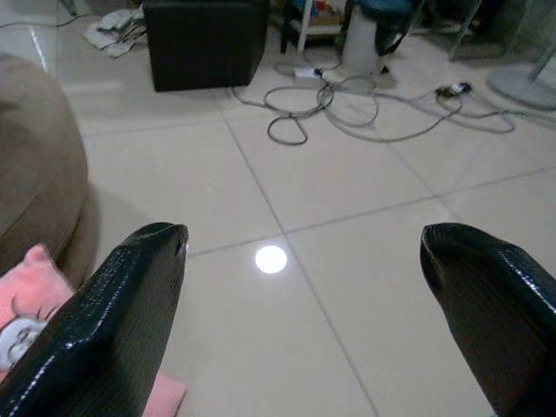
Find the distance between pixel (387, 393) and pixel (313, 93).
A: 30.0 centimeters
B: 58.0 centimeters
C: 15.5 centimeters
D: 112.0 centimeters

D

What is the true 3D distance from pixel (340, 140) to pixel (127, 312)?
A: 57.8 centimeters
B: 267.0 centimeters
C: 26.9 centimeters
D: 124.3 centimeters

D

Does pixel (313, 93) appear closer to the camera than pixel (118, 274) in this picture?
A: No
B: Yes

A

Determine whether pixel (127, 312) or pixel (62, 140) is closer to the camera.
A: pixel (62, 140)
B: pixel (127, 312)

B

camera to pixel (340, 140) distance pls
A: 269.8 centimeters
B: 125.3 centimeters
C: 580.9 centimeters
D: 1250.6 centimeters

B

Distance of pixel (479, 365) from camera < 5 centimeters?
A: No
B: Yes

A

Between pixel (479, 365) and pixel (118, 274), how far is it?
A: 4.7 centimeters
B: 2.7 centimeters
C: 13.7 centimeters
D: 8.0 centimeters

D

